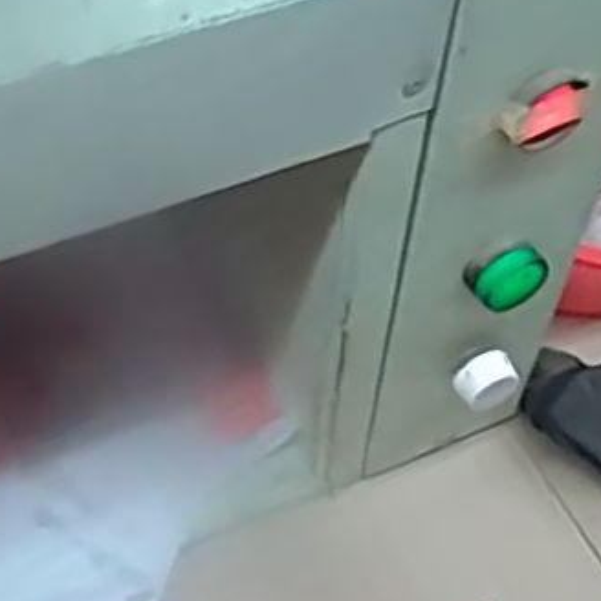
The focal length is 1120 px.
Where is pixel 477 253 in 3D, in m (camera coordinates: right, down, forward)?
(0.065, -0.017, 0.420)

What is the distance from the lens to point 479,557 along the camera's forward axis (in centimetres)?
50.1

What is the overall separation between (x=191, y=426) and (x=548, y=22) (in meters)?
0.250

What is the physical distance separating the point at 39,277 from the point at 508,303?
0.683ft

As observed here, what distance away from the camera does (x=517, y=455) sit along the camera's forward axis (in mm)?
522

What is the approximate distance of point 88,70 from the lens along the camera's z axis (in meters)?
0.275

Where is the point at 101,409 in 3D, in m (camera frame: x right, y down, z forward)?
(-0.090, 0.049, 0.503)

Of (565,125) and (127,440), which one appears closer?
(565,125)

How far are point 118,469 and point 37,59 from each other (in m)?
0.266

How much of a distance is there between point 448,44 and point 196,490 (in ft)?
0.824

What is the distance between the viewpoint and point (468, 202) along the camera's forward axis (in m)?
0.390

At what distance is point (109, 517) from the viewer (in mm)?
493

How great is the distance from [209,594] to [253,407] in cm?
8.5

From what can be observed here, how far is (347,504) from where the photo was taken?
1.651 feet

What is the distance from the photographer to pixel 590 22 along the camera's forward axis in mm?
350

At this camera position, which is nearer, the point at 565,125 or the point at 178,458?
the point at 565,125

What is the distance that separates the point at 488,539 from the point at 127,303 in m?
0.193

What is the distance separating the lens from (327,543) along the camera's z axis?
1.631 feet

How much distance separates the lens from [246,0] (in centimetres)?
28.8

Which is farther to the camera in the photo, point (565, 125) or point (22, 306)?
point (22, 306)

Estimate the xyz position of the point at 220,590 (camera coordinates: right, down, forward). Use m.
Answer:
(-0.035, 0.127, 0.488)
